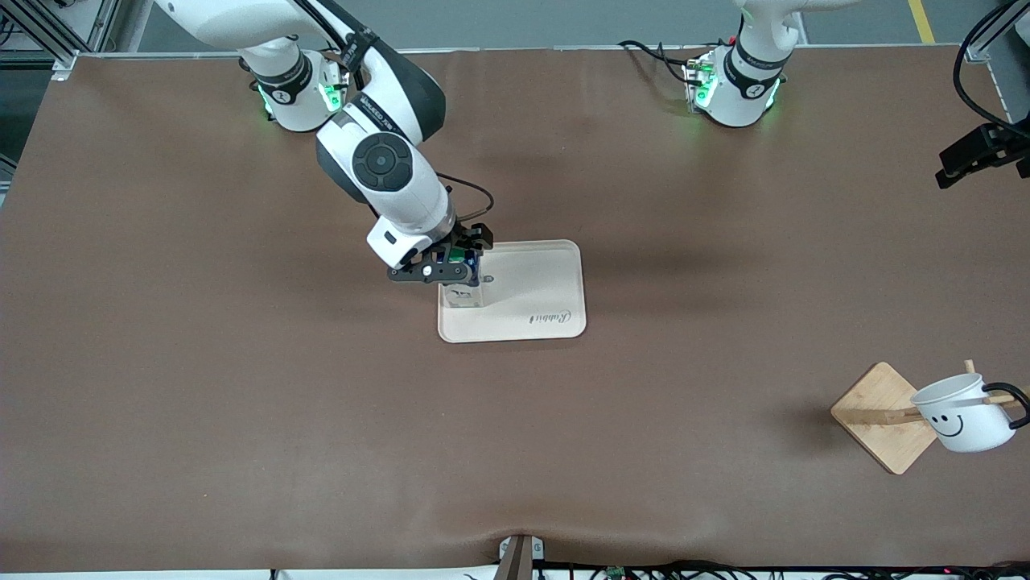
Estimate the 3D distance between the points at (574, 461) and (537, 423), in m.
0.099
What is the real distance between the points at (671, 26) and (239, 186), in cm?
204.2
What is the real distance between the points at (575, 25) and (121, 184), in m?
1.930
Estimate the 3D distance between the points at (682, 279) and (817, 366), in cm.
31.2
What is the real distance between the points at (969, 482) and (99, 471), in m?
1.638
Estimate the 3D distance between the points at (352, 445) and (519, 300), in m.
0.436
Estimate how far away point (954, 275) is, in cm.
112.6
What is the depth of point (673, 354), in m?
1.073
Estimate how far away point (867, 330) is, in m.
1.087
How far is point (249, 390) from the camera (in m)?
1.067
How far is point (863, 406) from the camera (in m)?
1.022
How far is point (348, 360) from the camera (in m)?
1.087
